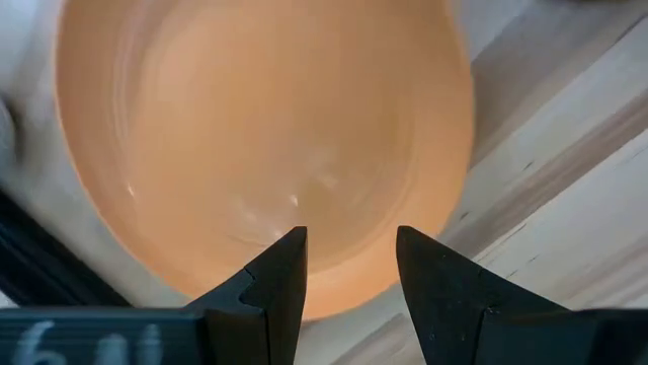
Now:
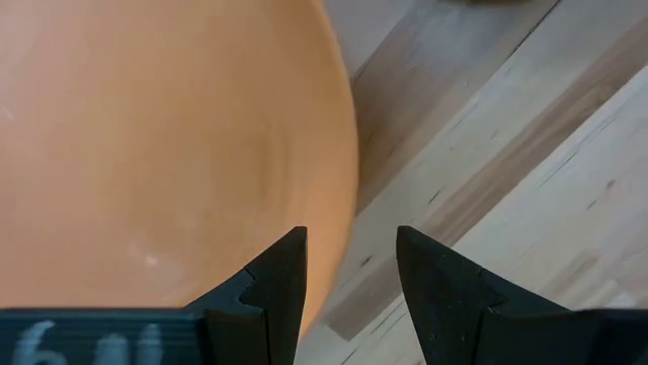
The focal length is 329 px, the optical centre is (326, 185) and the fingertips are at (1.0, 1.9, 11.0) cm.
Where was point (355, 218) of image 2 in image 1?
[468, 172]
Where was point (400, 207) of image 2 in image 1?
[502, 168]
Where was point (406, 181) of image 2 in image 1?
[508, 149]
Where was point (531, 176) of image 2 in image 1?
[611, 158]
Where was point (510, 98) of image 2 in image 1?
[607, 83]
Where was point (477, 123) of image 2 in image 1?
[574, 103]
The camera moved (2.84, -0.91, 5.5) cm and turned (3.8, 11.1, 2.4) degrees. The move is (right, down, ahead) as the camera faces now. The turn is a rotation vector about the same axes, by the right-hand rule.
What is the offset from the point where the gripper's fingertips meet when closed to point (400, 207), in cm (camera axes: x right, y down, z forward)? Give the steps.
In image 1: (502, 168)
Lens distortion: small, but the parallax is too slight for a reliable depth
Estimated depth ≈ 15.3 cm
Right of the camera = (x - centre x) · depth / focal length = (400 - 326) · 15.3 / 329 = 3.4 cm
Down from the camera = (y - centre y) · depth / focal length = (207 - 185) · 15.3 / 329 = 1.0 cm
Offset = (right, down, depth) - fingertips = (3.4, 1.0, 15.3) - (1.0, 1.9, 11.0) = (2.4, -0.9, 4.3) cm
Would the fingertips close on that exact spot? no
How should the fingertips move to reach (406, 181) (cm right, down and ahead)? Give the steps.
In image 1: (508, 149)
Lens distortion: small
Without the rotation = (508, 149) rotated by (-3.8, -11.1, -2.4) degrees = (430, 167)
Disparity in x = 430 - 406 = 24 px
Pixels from centre = 430 - 326 = 104 px
Depth = (focal length · move right - pixels from centre · move ahead) / disparity = (329 · 2.84 - 104 · 5.5) / 24 = (934.36 - 572) / 24 = 362.36 / 24 = 15.1 cm
Right of the camera = (x - centre x) · depth / focal length = (406 - 326) · 15.1 / 329 = 3.7 cm
Down from the camera = (y - centre y) · depth / focal length = (181 - 185) · 15.1 / 329 = -0.2 cm
Offset = (right, down, depth) - fingertips = (3.7, -0.2, 15.1) - (1.0, 1.9, 11.0) = (2.7, -2.1, 4.1) cm
Would the fingertips close on that exact spot? no
